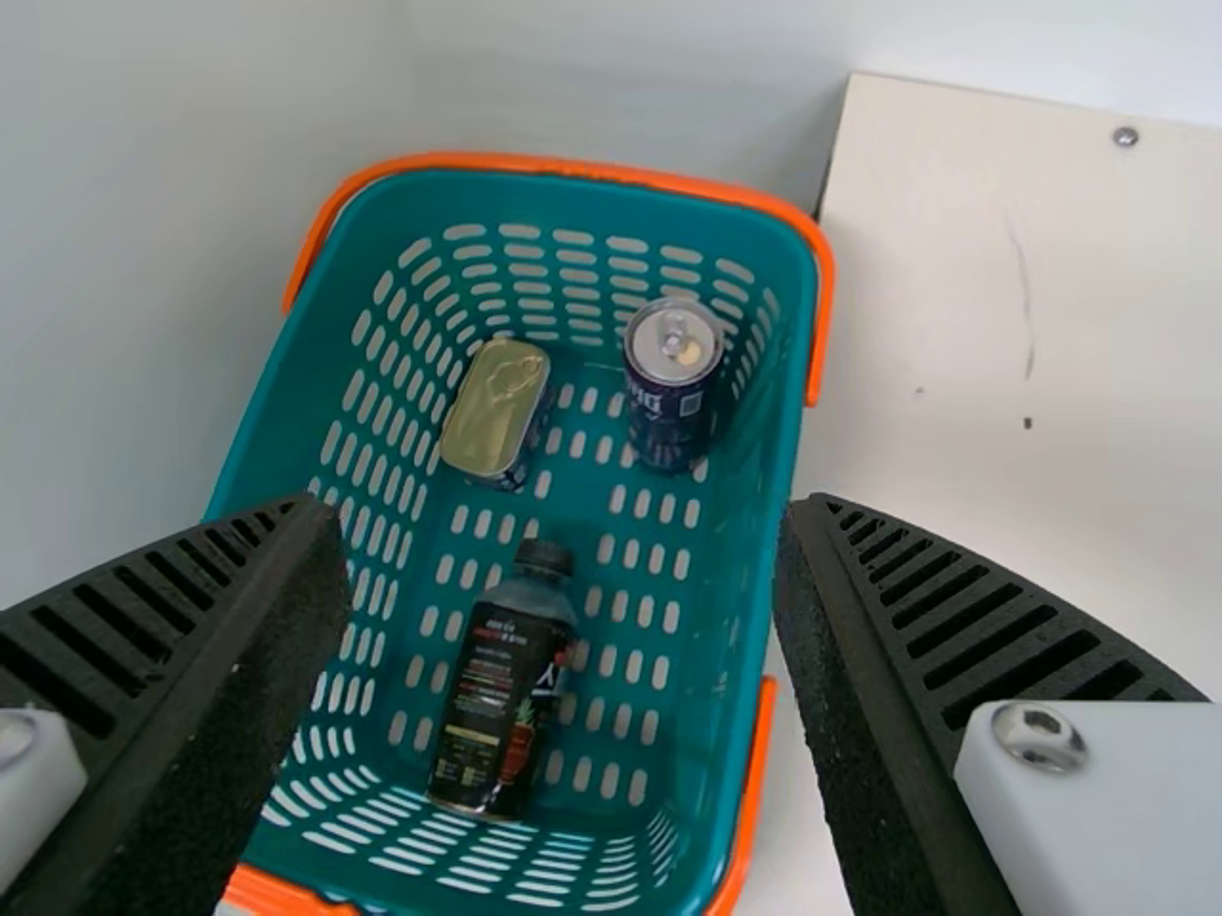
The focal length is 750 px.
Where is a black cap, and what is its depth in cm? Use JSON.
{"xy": [541, 554], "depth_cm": 47.1}
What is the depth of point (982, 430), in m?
0.392
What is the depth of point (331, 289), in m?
0.392
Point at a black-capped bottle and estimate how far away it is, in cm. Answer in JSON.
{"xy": [516, 649], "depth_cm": 43.8}
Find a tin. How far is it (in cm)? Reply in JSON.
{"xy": [673, 338], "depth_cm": 41.0}
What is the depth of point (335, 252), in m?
0.391
